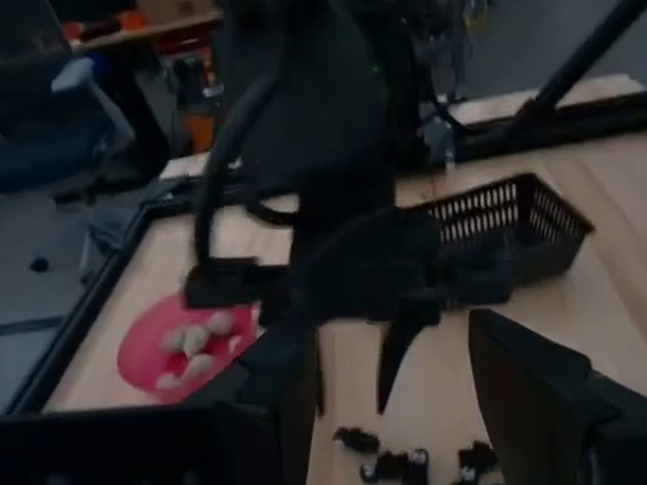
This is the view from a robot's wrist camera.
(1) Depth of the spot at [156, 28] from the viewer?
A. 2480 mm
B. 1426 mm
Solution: A
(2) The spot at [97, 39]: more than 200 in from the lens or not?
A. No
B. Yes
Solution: A
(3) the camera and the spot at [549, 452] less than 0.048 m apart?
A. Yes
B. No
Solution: B
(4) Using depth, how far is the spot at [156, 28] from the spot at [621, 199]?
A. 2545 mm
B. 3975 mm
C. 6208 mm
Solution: A
